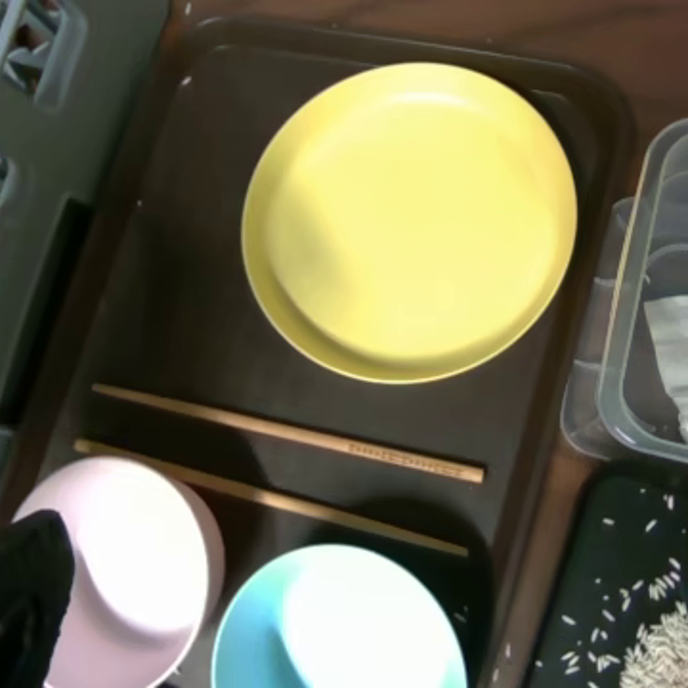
Q1. What's the minimum gripper opening that fits around the round yellow plate, in cm? Format: JSON
A1. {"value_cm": 18.7}

